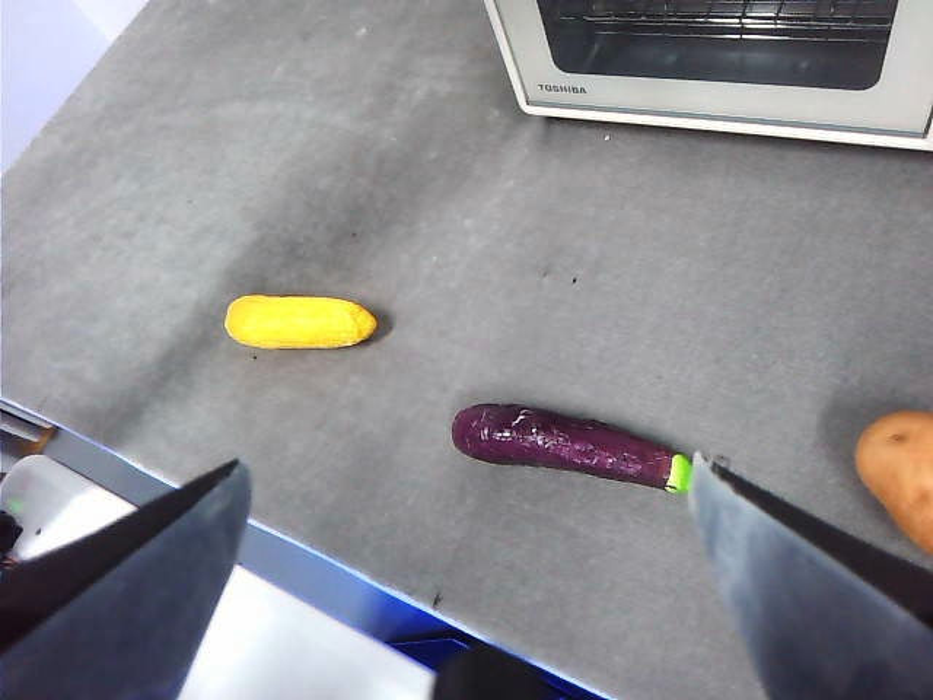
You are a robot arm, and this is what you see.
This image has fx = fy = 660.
Prompt: how far do I still have to push forward to be even with the brown potato
Measure in cm. Just the number.
Response: 16.8

Prompt: What side-to-side motion aligns the claw with the brown potato (cm)?
Response: 21.1 right

Prompt: Along the approach axis only, how far from the fingertips to the eggplant (cm)? Just the number.
Response: 23.9

Prompt: If I want the jaws centered on the brown potato vertically in the wrist view, how far up or down do I go (cm)?
Response: 10.7 down

Prompt: Give me the side offset to the eggplant, measured from the fingertips. Measure in cm.
Response: 5.3 right

